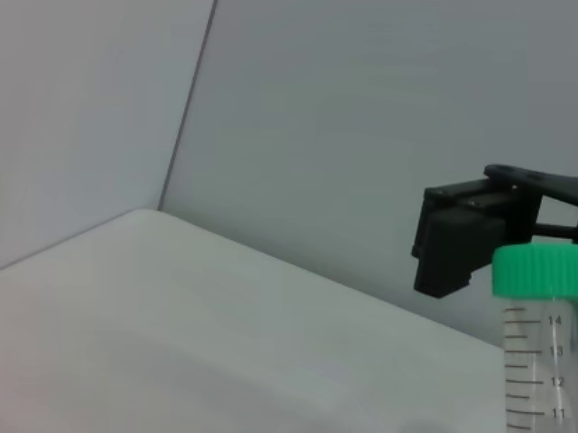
Depth reading at the surface at (193, 193) in cm? -> 82.3 centimetres
Give the depth of the surface at (353, 24) relative to the camera. (in cm) -> 75.5 centimetres
Next: the surface at (162, 252) or the surface at (27, 394), which is closer to the camera? -> the surface at (27, 394)
